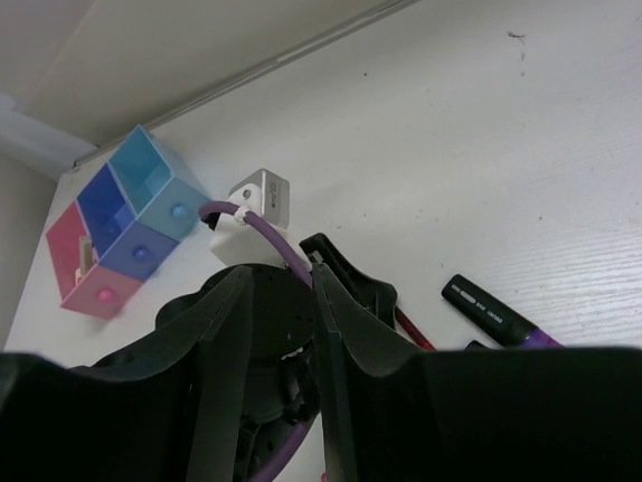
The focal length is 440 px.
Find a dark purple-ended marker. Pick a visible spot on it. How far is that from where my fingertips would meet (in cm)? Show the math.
Where the fingertips would meet: at (282, 274), depth ~ 14.9 cm
Dark purple-ended marker: at (490, 314), depth ~ 33.3 cm
Ahead = object depth - fingertip depth = 33.3 - 14.9 = 18.4 cm
Right of the fingertips ~ 15.1 cm
Down from the fingertips ~ 5.5 cm
Straight-line distance = sqrt(ahead**2 + right**2 + down**2) = sqrt(18.4**2 + 15.1**2 + 5.5**2) = 24.4 cm
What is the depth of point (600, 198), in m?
0.340
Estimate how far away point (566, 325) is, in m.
0.316
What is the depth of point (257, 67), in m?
0.688
